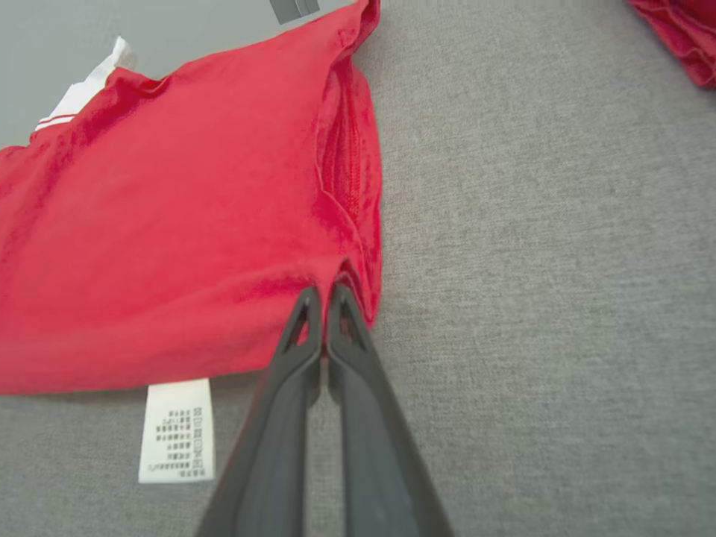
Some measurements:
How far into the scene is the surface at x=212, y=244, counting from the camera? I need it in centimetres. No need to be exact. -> 20 centimetres
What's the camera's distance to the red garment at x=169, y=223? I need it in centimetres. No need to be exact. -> 22 centimetres
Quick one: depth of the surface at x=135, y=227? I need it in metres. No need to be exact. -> 0.22 metres
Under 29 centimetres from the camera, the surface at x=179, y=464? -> yes
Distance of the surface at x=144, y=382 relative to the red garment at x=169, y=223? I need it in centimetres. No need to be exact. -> 10 centimetres
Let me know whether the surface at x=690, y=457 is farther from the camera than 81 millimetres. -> yes
